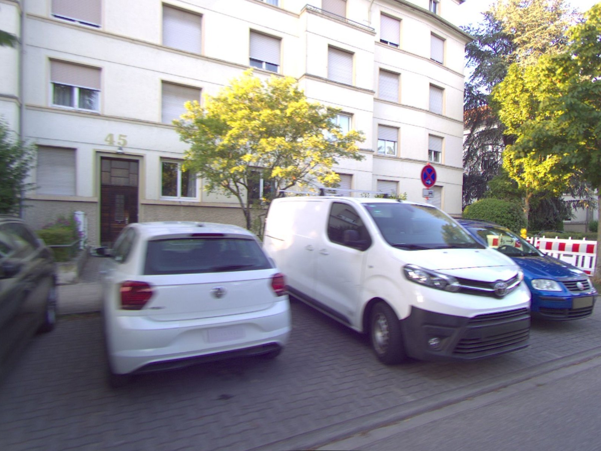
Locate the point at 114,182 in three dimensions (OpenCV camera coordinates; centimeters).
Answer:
(-721, -162, 1490)

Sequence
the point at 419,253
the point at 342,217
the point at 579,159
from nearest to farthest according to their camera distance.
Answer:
the point at 419,253, the point at 342,217, the point at 579,159

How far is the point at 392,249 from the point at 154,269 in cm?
238

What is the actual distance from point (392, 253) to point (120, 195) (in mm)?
13778

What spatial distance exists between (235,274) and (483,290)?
8.24 ft

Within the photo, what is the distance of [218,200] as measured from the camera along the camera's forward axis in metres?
16.4

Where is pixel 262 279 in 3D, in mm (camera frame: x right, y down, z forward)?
(-360, 502, 3590)

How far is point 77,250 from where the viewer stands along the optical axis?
10.5 metres

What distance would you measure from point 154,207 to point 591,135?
576 inches

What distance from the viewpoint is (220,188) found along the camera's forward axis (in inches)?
574

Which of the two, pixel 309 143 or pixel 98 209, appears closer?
pixel 309 143

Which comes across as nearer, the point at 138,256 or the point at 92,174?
the point at 138,256

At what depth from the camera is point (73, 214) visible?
11603 mm

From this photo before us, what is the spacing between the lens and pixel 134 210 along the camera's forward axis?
600 inches

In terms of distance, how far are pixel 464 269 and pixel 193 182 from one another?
14.4 m

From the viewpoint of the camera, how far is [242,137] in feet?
33.7

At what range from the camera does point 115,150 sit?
14569mm

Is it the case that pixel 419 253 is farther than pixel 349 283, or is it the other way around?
pixel 349 283

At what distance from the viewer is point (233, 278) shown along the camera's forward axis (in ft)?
11.3

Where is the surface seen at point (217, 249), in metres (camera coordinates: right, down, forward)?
(-0.82, 0.23, 3.75)

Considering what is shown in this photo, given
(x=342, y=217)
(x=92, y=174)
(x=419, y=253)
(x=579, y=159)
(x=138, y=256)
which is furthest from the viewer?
(x=92, y=174)

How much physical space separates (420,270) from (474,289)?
0.59 meters

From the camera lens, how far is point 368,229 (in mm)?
4347
